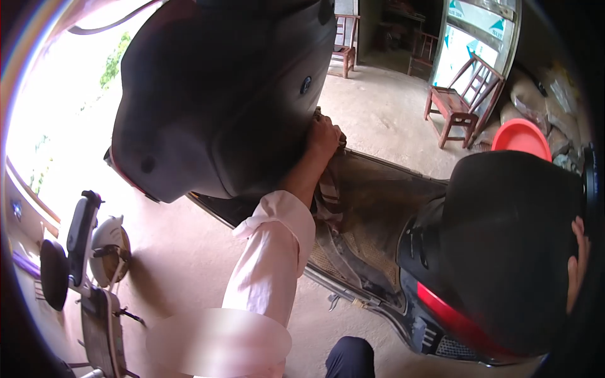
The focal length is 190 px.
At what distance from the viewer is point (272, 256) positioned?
0.223 meters

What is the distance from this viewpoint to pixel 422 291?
1.131 ft

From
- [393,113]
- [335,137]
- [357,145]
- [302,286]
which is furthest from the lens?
[393,113]

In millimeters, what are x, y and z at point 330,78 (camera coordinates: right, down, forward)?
(285, -1077, 1619)

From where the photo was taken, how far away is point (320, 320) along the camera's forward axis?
63.7cm

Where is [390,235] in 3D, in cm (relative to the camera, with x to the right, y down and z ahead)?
(25.7, 12.7, 50.2)

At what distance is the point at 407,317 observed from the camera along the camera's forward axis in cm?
37.7

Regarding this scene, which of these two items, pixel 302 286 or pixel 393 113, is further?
pixel 393 113

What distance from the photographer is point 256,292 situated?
190 millimetres

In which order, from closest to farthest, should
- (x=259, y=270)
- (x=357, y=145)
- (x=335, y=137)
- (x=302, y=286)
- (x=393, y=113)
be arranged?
(x=259, y=270) < (x=335, y=137) < (x=302, y=286) < (x=357, y=145) < (x=393, y=113)

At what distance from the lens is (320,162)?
0.392 meters

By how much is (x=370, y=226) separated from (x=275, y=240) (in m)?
0.377

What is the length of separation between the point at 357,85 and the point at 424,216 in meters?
1.536

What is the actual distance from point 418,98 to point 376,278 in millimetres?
1682

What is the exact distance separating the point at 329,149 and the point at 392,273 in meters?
0.366

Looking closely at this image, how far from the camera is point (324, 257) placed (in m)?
0.529

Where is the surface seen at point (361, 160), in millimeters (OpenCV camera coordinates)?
(208, -102, 638)

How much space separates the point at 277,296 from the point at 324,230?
1.267ft

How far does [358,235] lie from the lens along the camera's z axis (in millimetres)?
529

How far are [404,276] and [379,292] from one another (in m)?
0.079

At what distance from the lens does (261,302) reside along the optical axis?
0.590ft

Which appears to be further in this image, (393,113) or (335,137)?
(393,113)
